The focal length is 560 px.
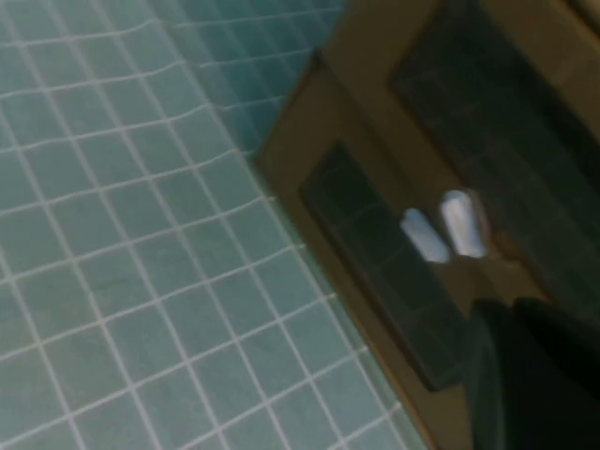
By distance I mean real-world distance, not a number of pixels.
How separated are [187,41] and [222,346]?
0.292 meters

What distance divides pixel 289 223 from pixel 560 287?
0.743ft

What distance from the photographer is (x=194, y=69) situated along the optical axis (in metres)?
0.518

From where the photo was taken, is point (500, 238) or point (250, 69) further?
point (250, 69)

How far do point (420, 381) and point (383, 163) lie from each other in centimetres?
16.2

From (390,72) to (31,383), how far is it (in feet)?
0.938

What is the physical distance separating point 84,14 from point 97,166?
0.159m

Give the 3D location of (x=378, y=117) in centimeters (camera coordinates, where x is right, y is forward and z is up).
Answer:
(5.4, 35.8, 7.2)

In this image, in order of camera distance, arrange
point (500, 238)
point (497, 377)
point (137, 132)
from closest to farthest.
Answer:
point (497, 377), point (500, 238), point (137, 132)

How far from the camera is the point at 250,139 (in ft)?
1.661

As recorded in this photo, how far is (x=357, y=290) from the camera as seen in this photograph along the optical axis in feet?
1.435

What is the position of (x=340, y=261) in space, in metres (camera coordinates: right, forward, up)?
(0.038, 0.443, -0.023)

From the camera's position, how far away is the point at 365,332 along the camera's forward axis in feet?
1.461

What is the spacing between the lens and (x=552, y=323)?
9.9cm

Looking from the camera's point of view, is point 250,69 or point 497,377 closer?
point 497,377

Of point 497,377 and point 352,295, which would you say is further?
point 352,295

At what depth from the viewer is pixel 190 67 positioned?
20.38 inches

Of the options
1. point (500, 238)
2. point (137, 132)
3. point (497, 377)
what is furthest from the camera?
point (137, 132)

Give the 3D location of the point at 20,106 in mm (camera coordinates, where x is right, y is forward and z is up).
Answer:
(-205, 431, 94)

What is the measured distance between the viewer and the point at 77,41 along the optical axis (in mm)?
481

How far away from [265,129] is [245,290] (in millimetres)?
162

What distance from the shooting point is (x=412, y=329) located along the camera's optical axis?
40.4 cm

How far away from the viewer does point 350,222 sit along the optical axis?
419mm
